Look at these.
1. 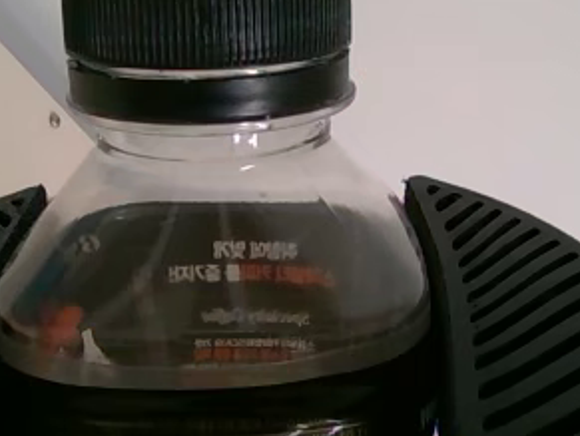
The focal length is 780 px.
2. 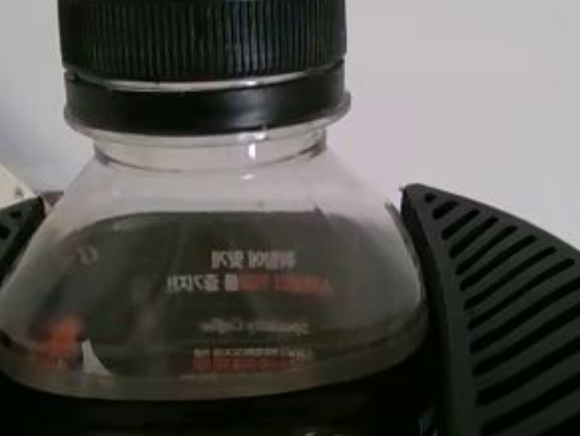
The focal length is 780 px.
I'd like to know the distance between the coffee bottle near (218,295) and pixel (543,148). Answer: 29.8 in
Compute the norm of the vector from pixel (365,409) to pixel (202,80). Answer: 1.7 in
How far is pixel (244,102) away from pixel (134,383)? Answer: 1.4 in
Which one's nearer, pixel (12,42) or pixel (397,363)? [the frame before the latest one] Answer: pixel (397,363)
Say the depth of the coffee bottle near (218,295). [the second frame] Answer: 3.5 in
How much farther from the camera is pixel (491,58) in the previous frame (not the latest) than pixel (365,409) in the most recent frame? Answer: 22.5 in
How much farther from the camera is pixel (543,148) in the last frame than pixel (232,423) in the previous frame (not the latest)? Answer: 27.9 in
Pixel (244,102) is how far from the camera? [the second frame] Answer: 3.6 in
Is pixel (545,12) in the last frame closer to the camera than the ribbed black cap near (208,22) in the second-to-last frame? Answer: no
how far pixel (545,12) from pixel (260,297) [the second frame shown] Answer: 24.7 in
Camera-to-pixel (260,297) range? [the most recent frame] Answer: 3.5 in
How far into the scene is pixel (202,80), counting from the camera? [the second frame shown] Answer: 3.6 in
